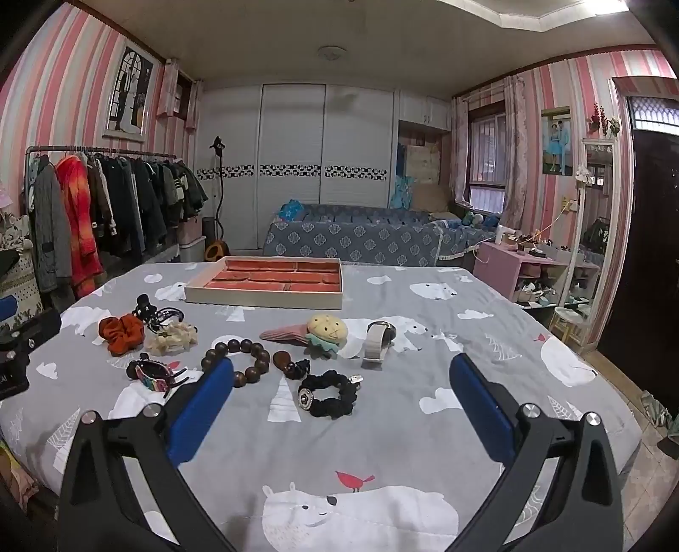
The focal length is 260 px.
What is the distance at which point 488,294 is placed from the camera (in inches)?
22.11

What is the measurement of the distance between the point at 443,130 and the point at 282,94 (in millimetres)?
2532

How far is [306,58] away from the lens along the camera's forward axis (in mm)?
2427

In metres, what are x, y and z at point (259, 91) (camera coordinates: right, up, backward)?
(-1.179, 2.739, -2.981)

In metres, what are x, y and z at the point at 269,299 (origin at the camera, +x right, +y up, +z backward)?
(-0.135, -0.041, -0.488)

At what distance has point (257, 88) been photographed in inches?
116.49

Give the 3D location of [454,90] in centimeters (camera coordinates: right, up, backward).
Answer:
(174.0, 286.0, -292.5)

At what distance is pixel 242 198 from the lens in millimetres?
3528

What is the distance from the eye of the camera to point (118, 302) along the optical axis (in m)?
0.436

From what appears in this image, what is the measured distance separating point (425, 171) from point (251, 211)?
2.738 m

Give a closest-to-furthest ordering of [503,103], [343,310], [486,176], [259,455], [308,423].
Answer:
1. [259,455]
2. [308,423]
3. [343,310]
4. [503,103]
5. [486,176]

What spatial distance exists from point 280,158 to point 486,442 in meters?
3.897

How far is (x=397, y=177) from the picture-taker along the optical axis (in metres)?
3.708

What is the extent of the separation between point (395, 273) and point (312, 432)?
53.2cm

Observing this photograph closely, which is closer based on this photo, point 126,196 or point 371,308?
point 371,308

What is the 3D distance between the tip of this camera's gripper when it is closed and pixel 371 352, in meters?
0.204

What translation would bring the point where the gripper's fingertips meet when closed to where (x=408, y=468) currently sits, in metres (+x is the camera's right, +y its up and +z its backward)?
(0.060, -0.134, -0.055)

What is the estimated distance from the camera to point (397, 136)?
345.7 cm

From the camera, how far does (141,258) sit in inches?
62.62

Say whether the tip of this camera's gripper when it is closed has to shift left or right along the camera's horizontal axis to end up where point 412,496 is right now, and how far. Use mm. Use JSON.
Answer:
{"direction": "right", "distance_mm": 60}

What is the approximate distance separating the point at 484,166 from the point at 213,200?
3.980 metres

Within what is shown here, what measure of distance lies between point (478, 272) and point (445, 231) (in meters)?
0.460

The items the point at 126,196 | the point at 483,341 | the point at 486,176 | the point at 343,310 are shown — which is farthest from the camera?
the point at 486,176

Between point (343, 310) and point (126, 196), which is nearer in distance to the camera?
point (343, 310)

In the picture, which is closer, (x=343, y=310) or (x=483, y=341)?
(x=483, y=341)

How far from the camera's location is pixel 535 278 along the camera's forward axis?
5.684ft

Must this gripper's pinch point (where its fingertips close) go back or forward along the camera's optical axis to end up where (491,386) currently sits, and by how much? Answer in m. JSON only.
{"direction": "back", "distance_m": 0.053}
